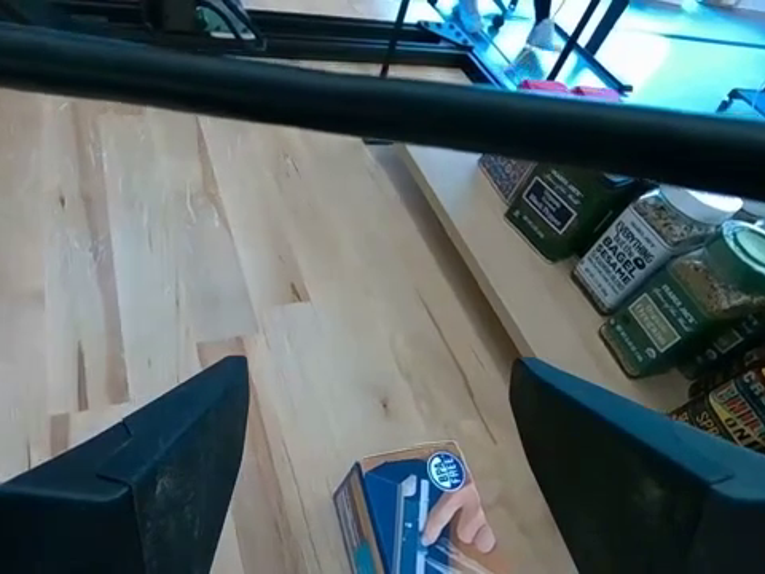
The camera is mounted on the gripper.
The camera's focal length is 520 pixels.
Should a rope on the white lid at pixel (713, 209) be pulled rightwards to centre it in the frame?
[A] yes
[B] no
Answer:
B
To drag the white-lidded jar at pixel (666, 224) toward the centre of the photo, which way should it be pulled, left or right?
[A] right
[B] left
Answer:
B
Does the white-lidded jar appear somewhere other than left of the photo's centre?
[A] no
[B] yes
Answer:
B
